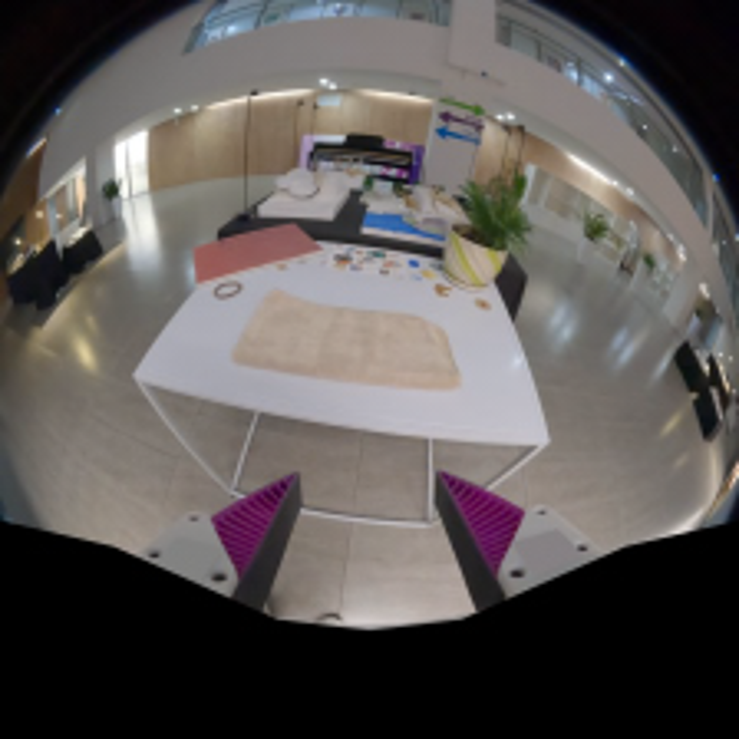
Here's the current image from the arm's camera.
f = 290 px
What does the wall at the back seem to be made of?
It seems to be made of wood panels.
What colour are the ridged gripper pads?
Purple-magenta
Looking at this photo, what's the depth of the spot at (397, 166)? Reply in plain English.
Roughly 313.6 centimeters.
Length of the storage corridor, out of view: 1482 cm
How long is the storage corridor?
The storage corridor is 1482 cm long.
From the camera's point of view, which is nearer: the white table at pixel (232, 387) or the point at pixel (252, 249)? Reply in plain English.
Going with the white table.
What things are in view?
A table with a cloth, a flat reddish sheet, a ring-shaped item and small scattered pieces on it, plus potted plants, a sign with arrows and two gripper fingers.
